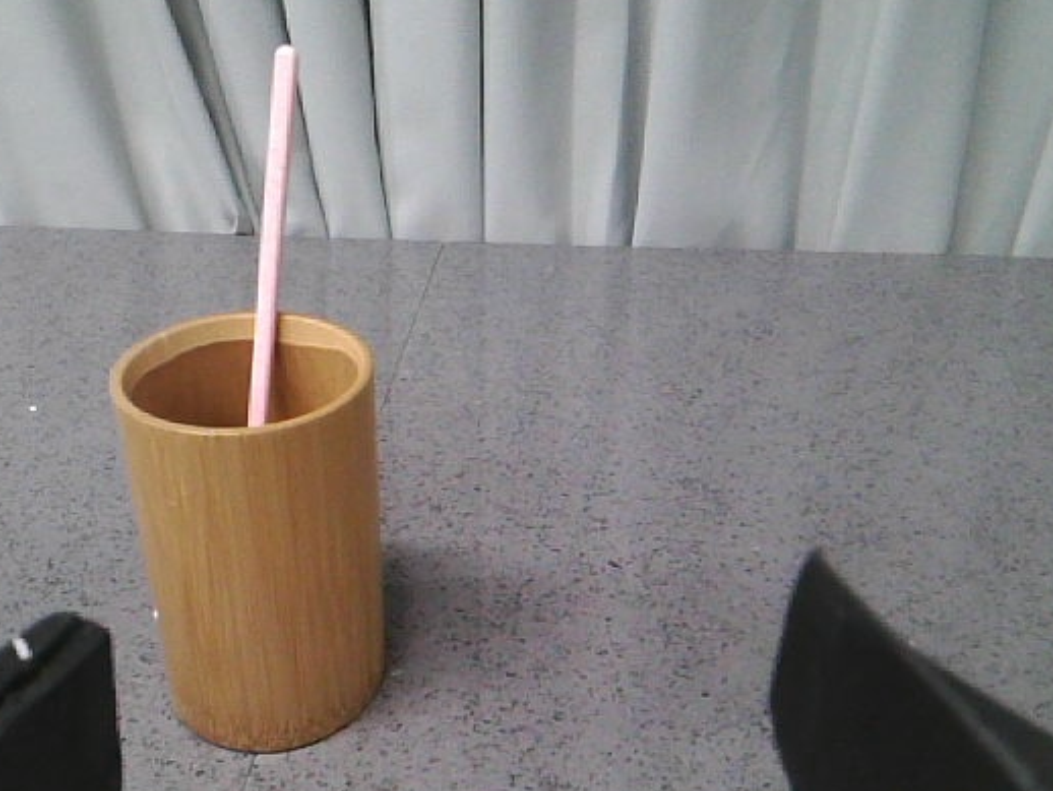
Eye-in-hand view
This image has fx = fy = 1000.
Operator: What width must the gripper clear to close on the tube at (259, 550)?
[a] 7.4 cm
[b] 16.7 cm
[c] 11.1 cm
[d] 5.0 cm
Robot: a
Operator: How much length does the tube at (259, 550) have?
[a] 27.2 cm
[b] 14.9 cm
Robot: b
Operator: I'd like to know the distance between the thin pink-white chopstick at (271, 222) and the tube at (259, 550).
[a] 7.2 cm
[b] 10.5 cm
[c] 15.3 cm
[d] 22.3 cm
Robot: b
